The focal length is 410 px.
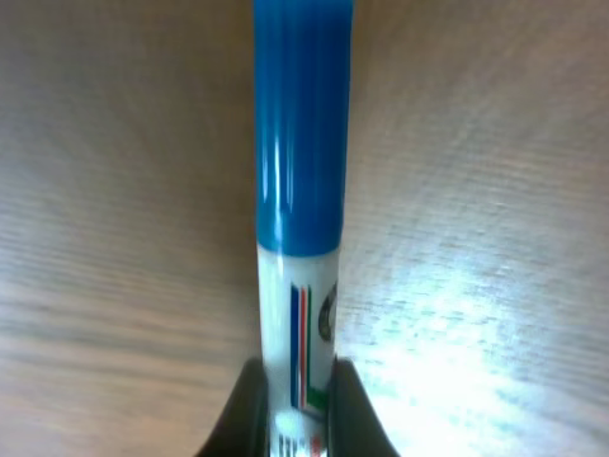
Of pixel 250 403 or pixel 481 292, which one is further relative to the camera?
pixel 481 292

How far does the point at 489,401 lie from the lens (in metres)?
0.120

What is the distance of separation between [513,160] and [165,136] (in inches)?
3.08

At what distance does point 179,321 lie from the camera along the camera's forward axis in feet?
0.373

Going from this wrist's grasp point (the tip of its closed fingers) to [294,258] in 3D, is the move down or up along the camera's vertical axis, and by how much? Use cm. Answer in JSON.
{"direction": "up", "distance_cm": 3.0}

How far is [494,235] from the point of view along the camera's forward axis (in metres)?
0.099

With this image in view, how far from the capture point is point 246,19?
8.2 centimetres

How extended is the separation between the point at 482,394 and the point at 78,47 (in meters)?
0.136

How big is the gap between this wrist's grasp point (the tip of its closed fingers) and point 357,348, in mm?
25

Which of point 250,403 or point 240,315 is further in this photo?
point 240,315

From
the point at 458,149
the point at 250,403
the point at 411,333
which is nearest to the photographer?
the point at 250,403

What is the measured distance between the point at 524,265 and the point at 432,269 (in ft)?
0.074

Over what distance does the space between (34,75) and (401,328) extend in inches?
4.21

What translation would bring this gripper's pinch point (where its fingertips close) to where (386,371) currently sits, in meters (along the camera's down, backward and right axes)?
(0.006, -0.023, 0.024)

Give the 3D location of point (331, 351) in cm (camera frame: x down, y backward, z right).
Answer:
(2.3, -7.7, 0.5)

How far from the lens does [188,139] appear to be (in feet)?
0.305

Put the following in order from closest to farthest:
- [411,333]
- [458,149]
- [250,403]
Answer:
[250,403] < [458,149] < [411,333]

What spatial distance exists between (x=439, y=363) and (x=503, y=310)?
23 mm

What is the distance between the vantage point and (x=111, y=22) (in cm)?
8.4

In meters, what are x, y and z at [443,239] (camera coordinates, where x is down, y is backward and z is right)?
(0.003, -0.100, 0.034)

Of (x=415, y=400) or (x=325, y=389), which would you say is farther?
(x=415, y=400)

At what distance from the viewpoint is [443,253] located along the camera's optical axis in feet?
0.333

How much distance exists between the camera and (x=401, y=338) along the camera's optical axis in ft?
0.369

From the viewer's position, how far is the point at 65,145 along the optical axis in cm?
9.5

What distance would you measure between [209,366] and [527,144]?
0.330 ft

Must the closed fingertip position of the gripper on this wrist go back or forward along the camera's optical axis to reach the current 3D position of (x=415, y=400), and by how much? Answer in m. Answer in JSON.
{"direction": "forward", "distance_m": 0.027}

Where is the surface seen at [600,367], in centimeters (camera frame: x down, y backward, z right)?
(3.8, -11.4, 8.2)
